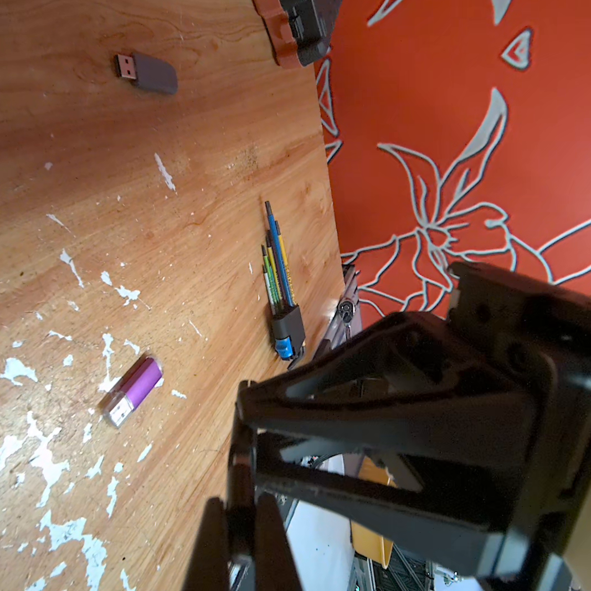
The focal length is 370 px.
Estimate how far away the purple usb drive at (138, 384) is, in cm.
23.0
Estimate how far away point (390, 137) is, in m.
0.616
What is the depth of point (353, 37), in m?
0.576
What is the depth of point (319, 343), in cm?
57.8
